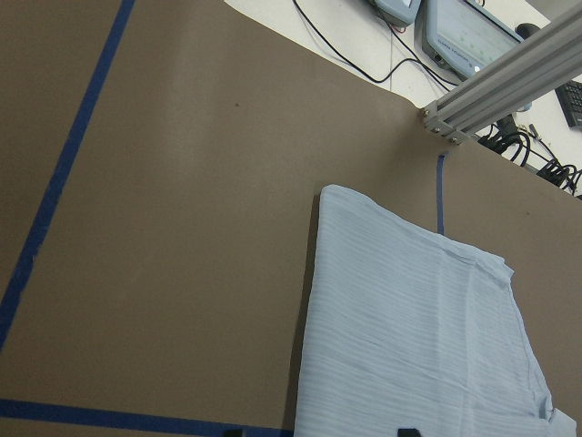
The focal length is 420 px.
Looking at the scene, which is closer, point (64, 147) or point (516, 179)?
point (64, 147)

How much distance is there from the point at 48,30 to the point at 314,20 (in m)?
0.440

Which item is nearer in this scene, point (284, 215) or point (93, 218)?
point (93, 218)

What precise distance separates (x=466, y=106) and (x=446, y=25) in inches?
16.41

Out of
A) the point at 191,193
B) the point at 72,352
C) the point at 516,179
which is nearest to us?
the point at 72,352

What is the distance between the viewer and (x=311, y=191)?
1.405 ft

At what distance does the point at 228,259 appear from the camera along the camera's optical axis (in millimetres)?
359

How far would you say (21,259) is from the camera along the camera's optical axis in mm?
283

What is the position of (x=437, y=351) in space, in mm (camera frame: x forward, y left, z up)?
(443, -153, -137)

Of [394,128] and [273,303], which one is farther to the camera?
[394,128]

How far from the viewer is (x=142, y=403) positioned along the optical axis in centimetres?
29.2

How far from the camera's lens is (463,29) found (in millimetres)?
856

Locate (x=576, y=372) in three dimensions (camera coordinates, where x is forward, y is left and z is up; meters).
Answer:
(0.554, -0.375, -0.200)

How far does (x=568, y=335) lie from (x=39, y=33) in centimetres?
69.7

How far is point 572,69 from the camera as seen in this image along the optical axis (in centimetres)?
42.9

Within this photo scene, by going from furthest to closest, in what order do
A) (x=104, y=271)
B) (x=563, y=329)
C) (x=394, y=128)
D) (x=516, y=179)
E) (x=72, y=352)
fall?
(x=516, y=179) → (x=563, y=329) → (x=394, y=128) → (x=104, y=271) → (x=72, y=352)

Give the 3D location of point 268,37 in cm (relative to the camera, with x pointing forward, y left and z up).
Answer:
(46.5, 2.5, 20.1)

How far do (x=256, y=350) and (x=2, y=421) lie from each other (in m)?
0.174

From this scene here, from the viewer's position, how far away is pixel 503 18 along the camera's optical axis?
1.016m

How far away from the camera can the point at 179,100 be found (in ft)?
1.258

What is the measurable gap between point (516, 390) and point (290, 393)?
296mm

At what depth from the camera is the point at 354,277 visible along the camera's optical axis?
1.377 feet

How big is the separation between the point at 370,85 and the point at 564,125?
0.762 m
